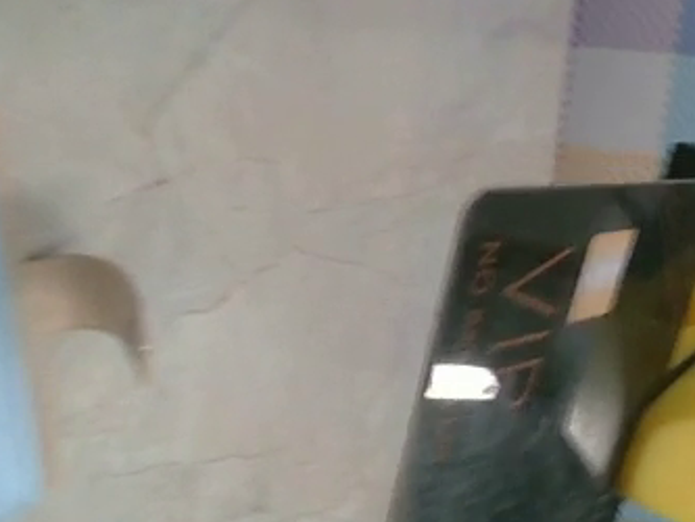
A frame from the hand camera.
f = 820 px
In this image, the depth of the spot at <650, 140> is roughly 70 centimeters.
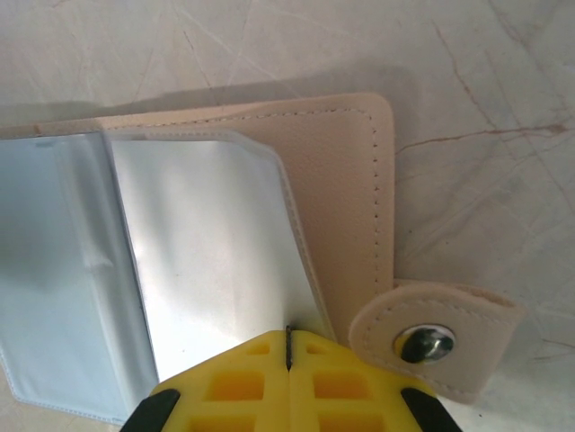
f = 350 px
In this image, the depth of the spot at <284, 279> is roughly 9 centimeters.
